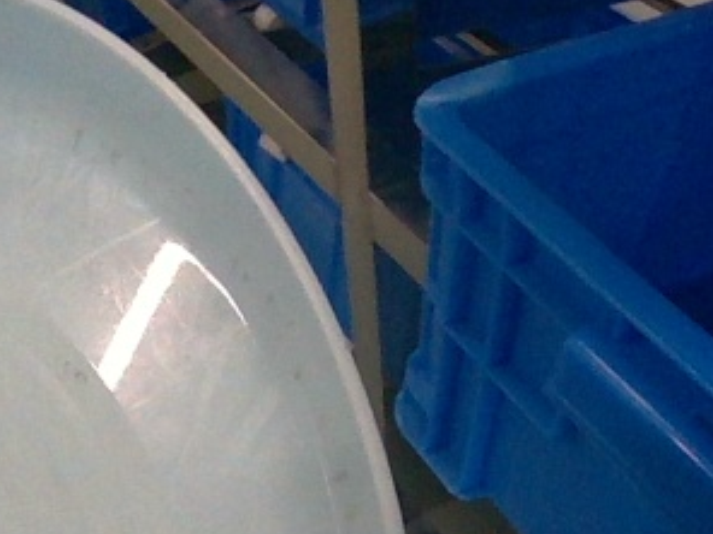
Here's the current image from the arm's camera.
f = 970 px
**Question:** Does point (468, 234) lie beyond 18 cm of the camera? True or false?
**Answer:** True

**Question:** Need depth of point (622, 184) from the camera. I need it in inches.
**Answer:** About 17.5 in

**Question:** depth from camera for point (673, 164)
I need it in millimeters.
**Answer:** About 461 mm

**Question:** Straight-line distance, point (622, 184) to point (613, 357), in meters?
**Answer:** About 0.171 m

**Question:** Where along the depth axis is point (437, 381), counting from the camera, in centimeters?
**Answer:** About 40.4 cm

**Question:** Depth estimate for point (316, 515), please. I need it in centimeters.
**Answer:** About 10.2 cm

